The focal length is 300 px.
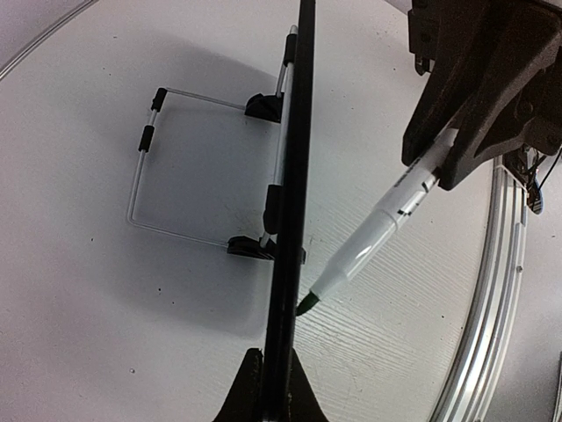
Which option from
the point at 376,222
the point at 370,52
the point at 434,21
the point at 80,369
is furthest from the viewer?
the point at 370,52

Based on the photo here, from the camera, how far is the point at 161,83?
0.319 metres

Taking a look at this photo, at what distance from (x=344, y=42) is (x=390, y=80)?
0.311ft

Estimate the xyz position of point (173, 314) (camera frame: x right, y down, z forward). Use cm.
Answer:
(-9.1, 9.8, 24.9)

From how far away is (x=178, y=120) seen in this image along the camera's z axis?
309mm

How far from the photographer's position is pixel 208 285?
265 mm

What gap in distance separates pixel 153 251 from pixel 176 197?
57 mm

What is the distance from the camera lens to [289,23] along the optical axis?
0.407 meters

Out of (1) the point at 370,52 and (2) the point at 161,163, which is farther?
(1) the point at 370,52

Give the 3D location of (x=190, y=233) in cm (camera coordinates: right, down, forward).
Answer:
(-7.8, 2.6, 27.6)

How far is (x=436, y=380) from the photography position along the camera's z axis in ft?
0.941

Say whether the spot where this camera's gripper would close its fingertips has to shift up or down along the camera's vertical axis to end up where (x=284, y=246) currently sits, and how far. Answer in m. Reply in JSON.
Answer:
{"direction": "up", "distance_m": 0.043}

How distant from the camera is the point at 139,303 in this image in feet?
0.800

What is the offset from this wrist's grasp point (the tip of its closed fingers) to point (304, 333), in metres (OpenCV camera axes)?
(0.030, 0.073, 0.178)

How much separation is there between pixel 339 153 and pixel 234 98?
0.141 meters

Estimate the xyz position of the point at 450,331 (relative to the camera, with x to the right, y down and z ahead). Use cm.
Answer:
(22.6, 16.0, 31.1)

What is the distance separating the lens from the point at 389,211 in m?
0.082

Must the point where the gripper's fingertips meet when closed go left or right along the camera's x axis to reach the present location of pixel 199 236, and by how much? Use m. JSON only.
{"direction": "left", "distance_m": 0.070}

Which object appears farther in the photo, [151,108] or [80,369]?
[151,108]

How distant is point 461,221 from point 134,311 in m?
0.421

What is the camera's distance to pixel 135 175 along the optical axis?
0.279 metres

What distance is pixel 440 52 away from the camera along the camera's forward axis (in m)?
0.091

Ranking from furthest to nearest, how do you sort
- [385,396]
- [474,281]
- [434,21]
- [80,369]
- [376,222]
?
[474,281]
[385,396]
[80,369]
[434,21]
[376,222]

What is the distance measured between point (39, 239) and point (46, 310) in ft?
0.231

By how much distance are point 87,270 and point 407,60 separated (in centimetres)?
56.5

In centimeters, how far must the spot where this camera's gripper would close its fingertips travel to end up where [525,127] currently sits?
14.4

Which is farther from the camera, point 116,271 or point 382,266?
point 382,266
